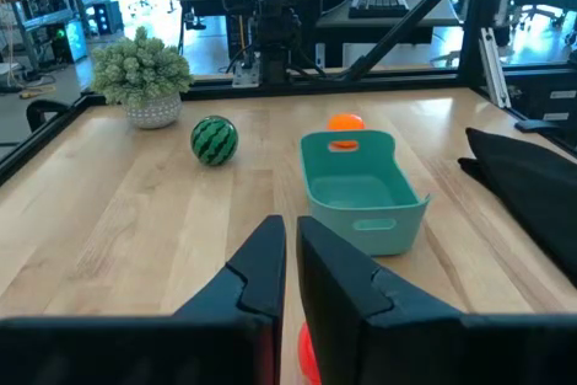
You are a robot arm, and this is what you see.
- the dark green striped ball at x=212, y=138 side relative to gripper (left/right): Left
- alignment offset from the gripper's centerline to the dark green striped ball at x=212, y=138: Left 2.5 inches, down 3.1 inches
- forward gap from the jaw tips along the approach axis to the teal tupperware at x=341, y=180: 13.0 inches
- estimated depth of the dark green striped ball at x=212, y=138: 19.3 inches
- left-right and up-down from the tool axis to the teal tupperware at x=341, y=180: Right 3.4 inches, down 4.5 inches
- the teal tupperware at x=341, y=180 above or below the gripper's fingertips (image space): Above
